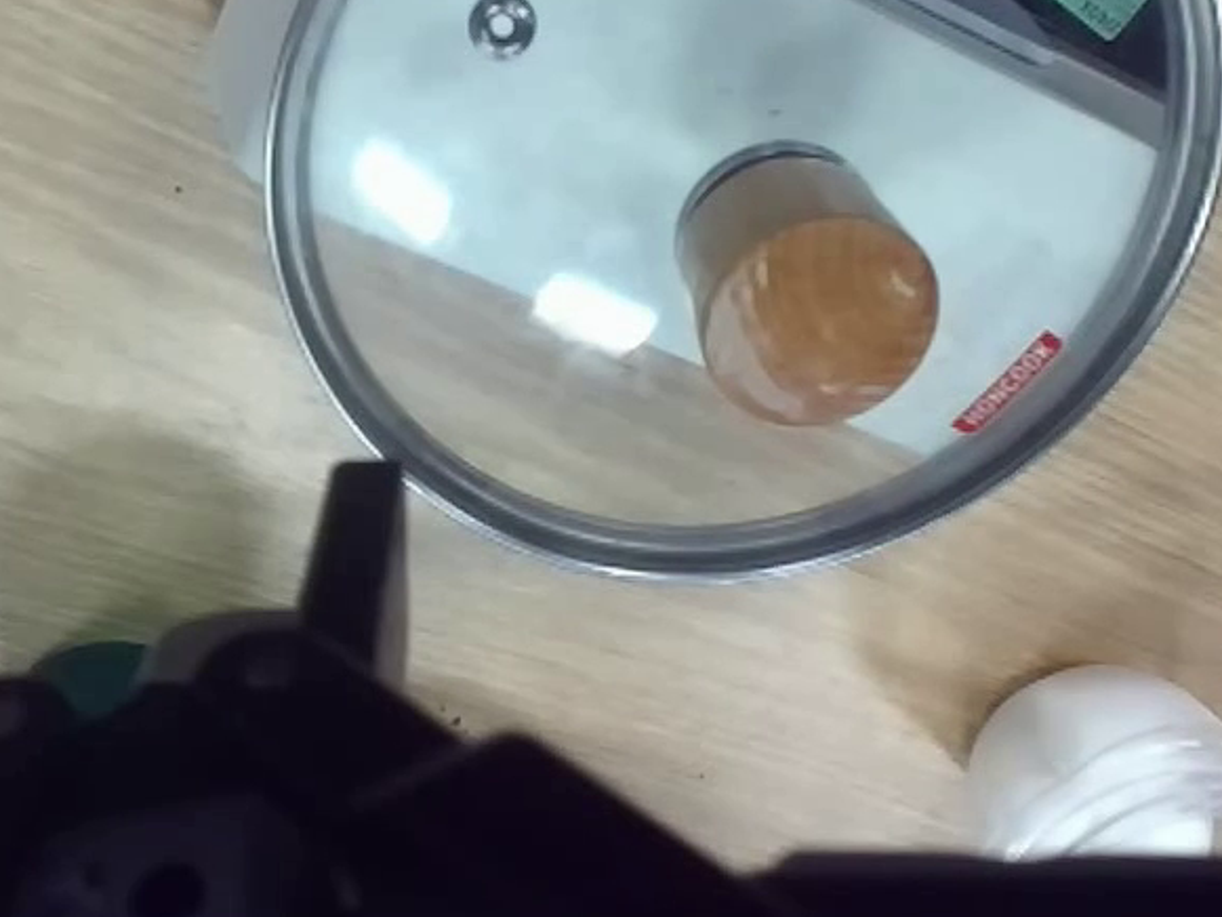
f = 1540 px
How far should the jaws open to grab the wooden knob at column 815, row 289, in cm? 3.6
